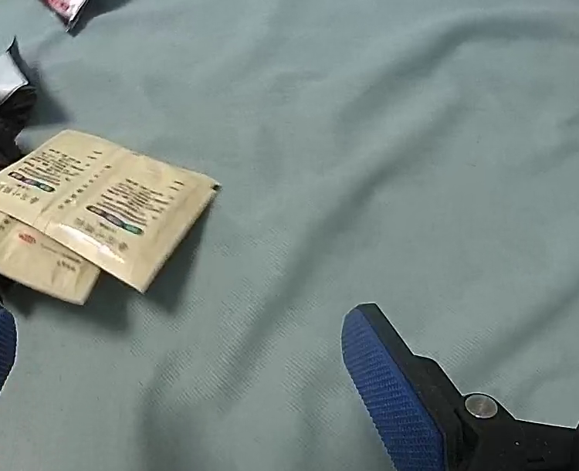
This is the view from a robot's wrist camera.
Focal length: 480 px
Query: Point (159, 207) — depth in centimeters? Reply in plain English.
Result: Seen from the camera, point (159, 207) lies at a depth of 20.9 centimeters.
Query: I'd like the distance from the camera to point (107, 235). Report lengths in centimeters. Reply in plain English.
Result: The z-distance from the camera to point (107, 235) is 18.6 centimeters.
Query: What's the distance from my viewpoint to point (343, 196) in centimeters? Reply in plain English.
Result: The camera is separated from point (343, 196) by 23.3 centimeters.
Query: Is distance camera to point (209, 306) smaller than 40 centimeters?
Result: yes
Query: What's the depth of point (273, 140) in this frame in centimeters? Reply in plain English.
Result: Looking through the camera, point (273, 140) is about 24.3 centimeters away.
